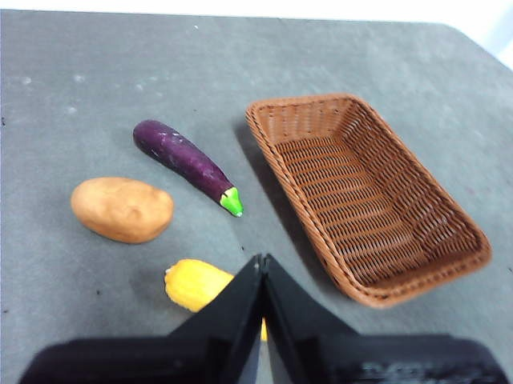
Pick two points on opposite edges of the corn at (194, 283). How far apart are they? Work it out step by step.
Physical span ≈ 4.2 cm
Edge pixels: (183, 306), (205, 262)
Span in pixels = √((205 - 183)² + (306 - 262)²) = 49 px
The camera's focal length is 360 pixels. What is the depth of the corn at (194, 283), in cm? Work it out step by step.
Distance from the camera = focal length × physical span / span in pixels = 360 × 4.2 / 49 = 30.9 cm
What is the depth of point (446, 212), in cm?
43.3
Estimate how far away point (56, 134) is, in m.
0.446
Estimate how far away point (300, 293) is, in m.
0.099
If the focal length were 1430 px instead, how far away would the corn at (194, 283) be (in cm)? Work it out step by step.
Distance from the camera = focal length × physical span / span in pixels = 1430 × 4.2 / 49 = 122.6 cm
